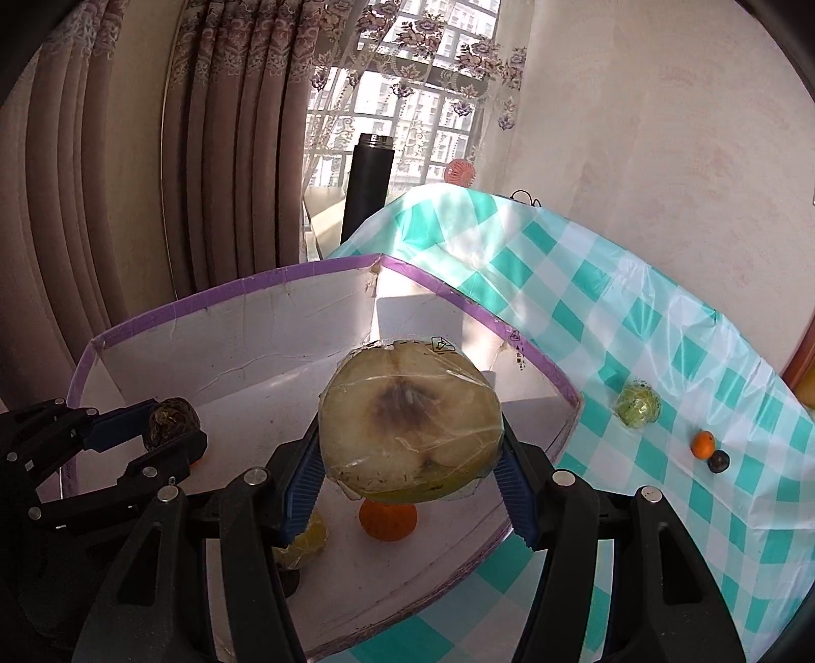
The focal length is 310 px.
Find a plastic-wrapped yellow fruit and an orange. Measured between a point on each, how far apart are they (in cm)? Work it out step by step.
Plastic-wrapped yellow fruit: at (411, 424), depth ≈ 9.4 cm
Orange: at (383, 521), depth ≈ 19.0 cm
Gap in the image plane ≈ 10.1 cm
Depth gap = 19.0 − 9.4 = 9.6 cm
Distance = √(gap in the image plane² + depth gap²) = √(10.1² + 9.6²) = 13.9 cm
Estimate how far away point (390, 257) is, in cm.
30.9
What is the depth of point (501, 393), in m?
0.26
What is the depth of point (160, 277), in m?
0.58
